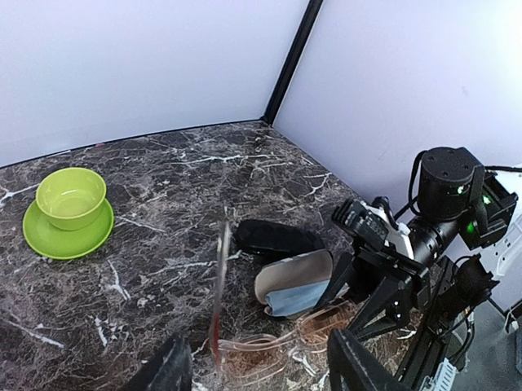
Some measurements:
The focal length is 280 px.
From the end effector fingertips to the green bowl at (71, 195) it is 43.4 centimeters.
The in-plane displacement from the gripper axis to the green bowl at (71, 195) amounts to 30.7 centimeters left and 7.2 centimeters down.
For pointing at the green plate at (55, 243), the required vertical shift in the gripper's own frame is down.
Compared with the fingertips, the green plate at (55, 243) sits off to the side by 29.6 centimeters left.
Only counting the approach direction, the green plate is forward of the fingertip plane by 21.4 centimeters.
